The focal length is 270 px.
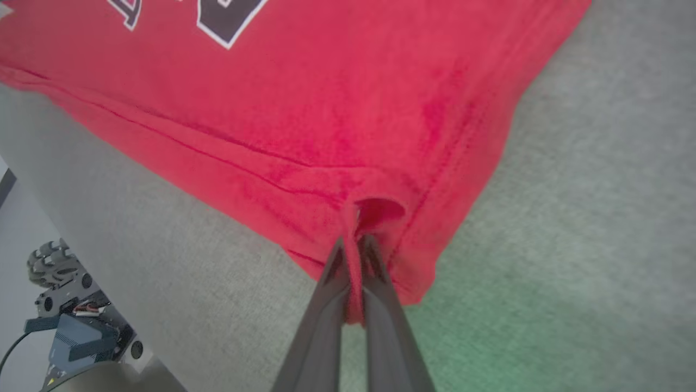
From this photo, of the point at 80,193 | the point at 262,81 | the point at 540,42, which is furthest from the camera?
the point at 80,193

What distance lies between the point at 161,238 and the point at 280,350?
93 mm

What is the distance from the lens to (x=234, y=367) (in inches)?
5.29

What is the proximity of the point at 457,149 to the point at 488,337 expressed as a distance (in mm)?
76

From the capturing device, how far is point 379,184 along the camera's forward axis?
0.112m

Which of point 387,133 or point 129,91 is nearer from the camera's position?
point 387,133

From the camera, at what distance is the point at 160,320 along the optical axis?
0.488 ft

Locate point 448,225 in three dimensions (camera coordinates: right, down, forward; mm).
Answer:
(42, 12, 111)

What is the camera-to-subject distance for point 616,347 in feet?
0.313

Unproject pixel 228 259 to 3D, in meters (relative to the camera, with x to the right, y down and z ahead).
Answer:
(-0.062, 0.033, 0.140)

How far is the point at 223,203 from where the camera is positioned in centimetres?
14.2

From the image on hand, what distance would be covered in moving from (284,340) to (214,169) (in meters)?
0.093

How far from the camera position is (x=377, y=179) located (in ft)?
0.372

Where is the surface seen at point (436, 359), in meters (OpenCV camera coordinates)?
(0.037, 0.068, 0.110)

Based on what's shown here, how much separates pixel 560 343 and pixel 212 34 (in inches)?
8.72

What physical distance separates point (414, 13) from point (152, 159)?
0.160 m

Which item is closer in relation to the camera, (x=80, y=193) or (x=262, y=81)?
(x=262, y=81)

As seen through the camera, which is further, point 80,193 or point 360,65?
point 80,193

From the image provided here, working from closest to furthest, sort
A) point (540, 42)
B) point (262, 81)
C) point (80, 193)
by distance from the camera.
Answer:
point (540, 42) < point (262, 81) < point (80, 193)

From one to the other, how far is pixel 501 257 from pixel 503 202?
22 mm

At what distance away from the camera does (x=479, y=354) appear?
10.7 cm

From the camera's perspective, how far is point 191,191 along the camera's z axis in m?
0.150

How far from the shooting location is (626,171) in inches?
4.00
